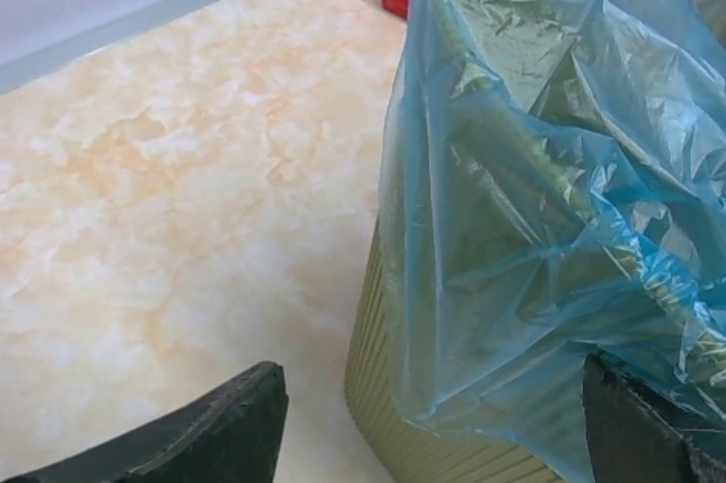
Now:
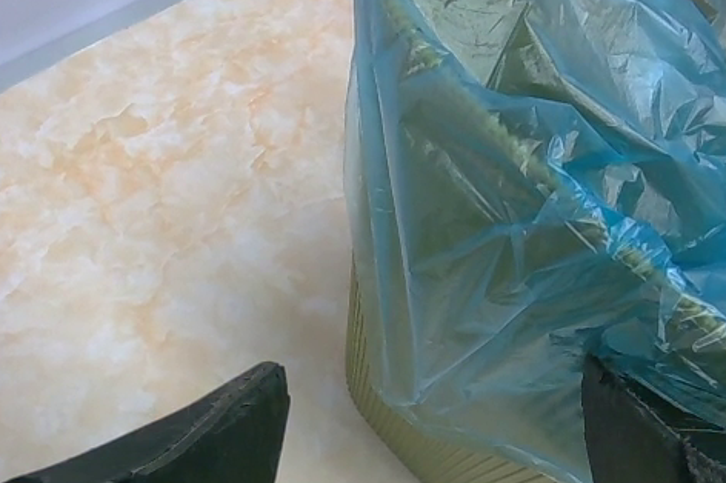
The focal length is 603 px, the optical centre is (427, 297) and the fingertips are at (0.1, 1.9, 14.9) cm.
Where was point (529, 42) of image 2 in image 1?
[574, 76]
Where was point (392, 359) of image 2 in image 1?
[414, 371]
